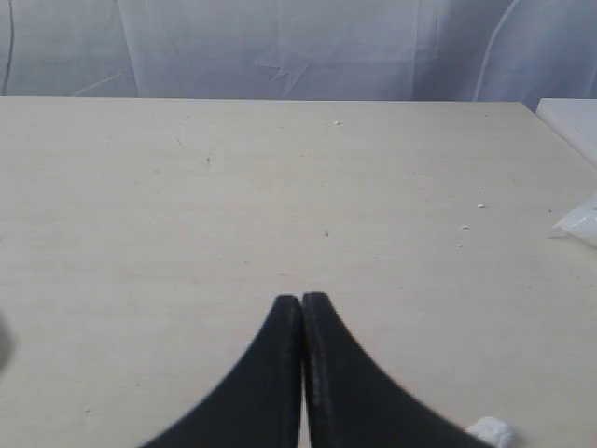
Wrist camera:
To get my fingers lined up with the white scrap near [490, 429], which way and how far do I move sideways? Roughly is fine. Spell it out.
=> Right: one hundred seven millimetres.
How far into the scene is the white scrap near [490, 429], counting from the camera? Roughly is fine. Spell it out.
=> Two hundred fifty-nine millimetres.
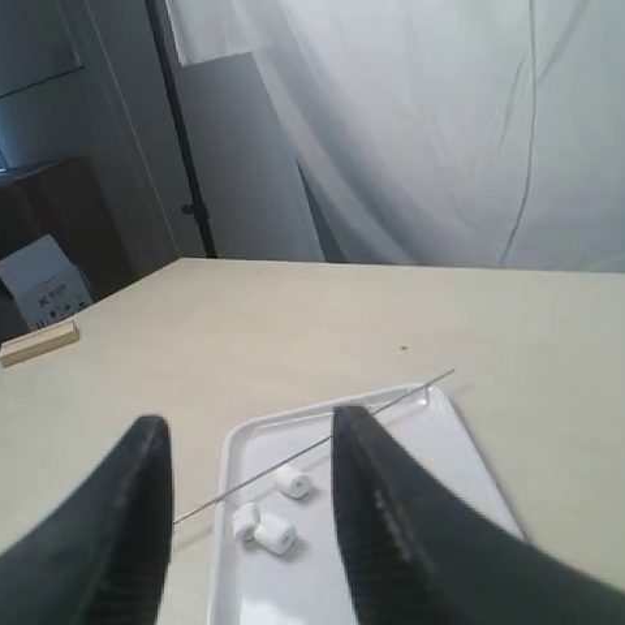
To get my fingers lined up with the tray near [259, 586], which way and how far do I move sideways? Roughly is fine. Spell it out.
=> Right: eleven millimetres.
How far into the scene is the tray, counting from the camera? Roughly is fine. Spell it out.
=> Four hundred fifteen millimetres.
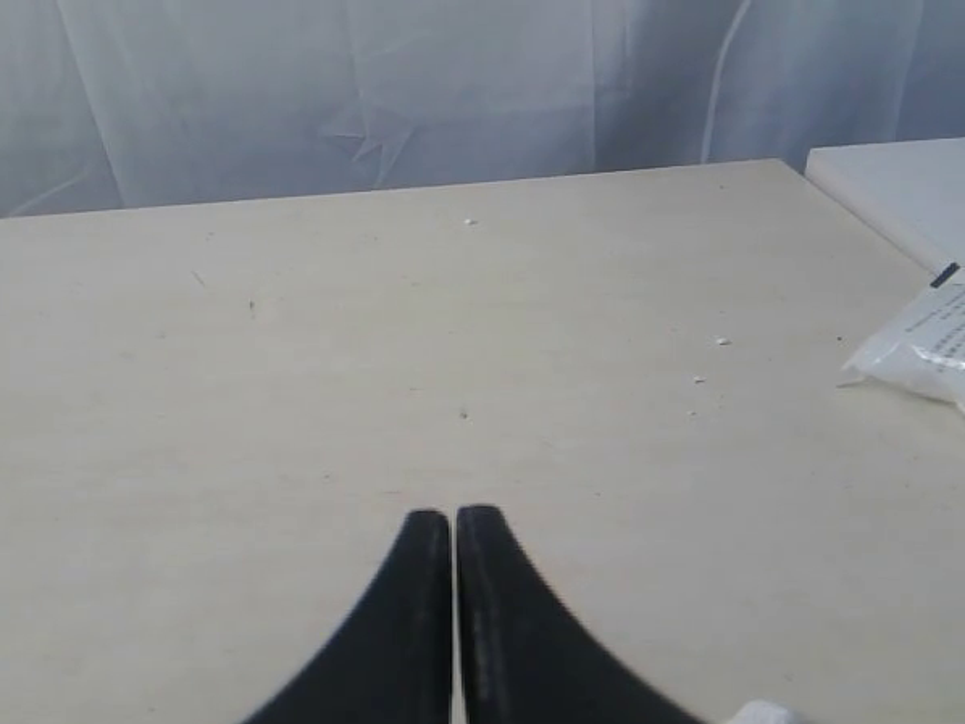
To get my fingers lined up with the plastic packet, which way and how far do I move sideways? Roughly is fine. Spell it out.
=> Right: two hundred thirty-eight millimetres.
How far into the scene is the plastic packet, counting from the camera? Roughly is fine. Spell it out.
=> Four hundred two millimetres.
